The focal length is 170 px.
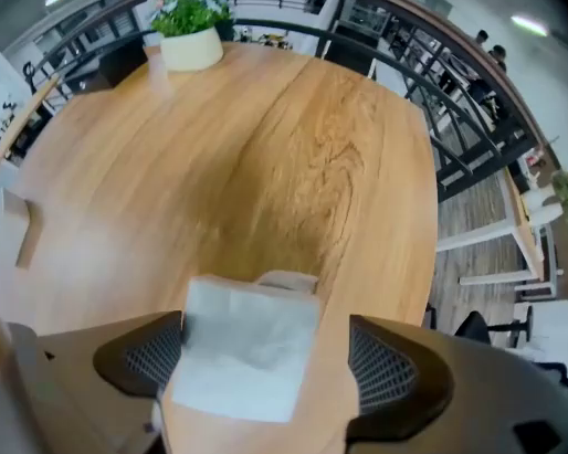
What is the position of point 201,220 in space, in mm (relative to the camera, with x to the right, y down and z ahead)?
(-88, -8, 167)

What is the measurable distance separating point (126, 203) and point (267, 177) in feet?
0.601

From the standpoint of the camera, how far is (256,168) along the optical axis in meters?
0.195

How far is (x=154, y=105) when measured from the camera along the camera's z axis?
0.209 metres

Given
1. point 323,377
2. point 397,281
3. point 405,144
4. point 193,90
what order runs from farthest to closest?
point 405,144, point 193,90, point 397,281, point 323,377

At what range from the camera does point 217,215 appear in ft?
0.561

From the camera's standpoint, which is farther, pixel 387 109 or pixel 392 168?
pixel 387 109

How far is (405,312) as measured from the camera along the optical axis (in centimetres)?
17.4

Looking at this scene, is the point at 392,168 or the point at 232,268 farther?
the point at 392,168

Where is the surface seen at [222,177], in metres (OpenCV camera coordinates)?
(-0.071, -0.060, 0.185)

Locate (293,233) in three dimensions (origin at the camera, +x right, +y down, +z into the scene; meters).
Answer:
(0.010, 0.007, 0.179)

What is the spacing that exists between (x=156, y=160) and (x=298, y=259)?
0.222 meters

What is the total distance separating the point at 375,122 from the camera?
26.4cm

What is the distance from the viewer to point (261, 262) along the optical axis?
0.165 meters

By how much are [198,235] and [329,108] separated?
285mm

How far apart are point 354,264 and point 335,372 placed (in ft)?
0.398

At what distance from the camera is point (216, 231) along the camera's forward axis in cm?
16.6

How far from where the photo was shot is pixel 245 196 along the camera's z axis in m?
0.183

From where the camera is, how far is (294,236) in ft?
0.583

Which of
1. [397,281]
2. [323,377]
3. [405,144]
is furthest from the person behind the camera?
[405,144]

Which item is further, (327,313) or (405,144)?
(405,144)

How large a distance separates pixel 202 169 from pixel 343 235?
0.183m

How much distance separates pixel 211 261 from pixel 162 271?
0.182ft
